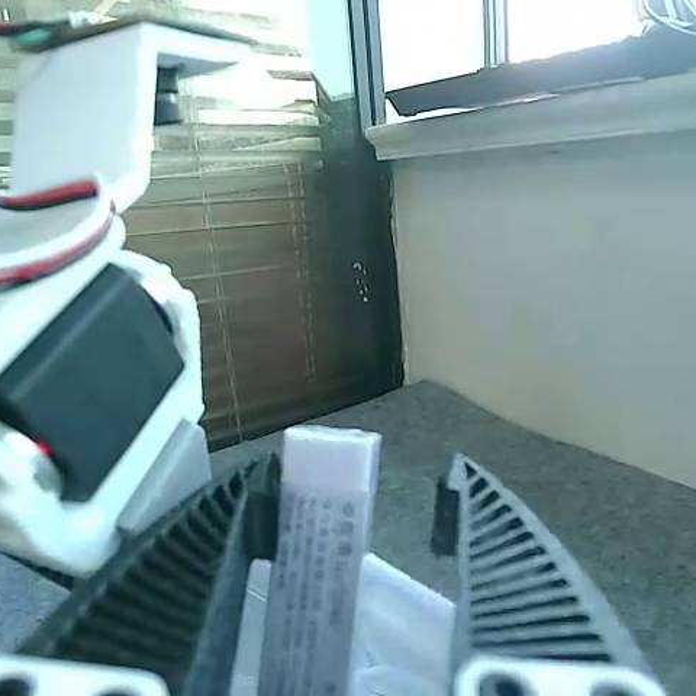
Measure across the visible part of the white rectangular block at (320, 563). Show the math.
True size ~ 1.5 cm
Endpoints: (275, 559), (360, 568)
Size in pixels = sqrt((360 - 275)**2 + (568 - 559)**2) = 85 px
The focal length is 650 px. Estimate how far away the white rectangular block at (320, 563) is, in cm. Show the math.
Depth = focal length * true size / size in pixels = 650 * 1.5 / 85 = 11.5 cm
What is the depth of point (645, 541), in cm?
39.9
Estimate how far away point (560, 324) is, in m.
0.521
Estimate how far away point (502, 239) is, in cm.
54.9
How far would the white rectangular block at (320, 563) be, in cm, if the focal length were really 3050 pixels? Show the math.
Depth = focal length * true size / size in pixels = 3050 * 1.5 / 85 = 53.8 cm
